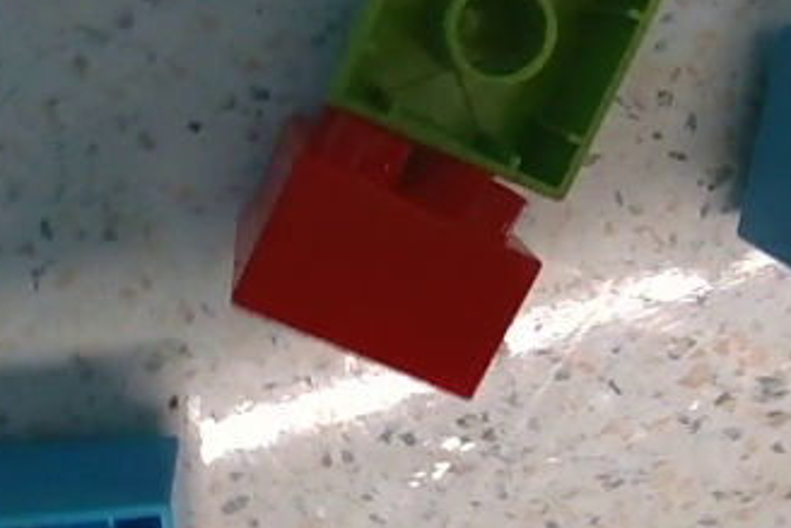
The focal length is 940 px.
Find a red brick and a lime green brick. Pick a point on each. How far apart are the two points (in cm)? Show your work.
Red brick: at (384, 254), depth ~ 10.7 cm
Lime green brick: at (500, 20), depth ~ 11.8 cm
Difference across the image ~ 3.3 cm
Depth difference = 11.8 - 10.7 = 1.1 cm
Distance = sqrt(difference across the image**2 + depth difference**2) = sqrt(3.3**2 + 1.1**2) = 3.5 cm
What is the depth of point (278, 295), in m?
0.106
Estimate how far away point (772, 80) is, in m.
0.132
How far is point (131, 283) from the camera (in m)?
0.135
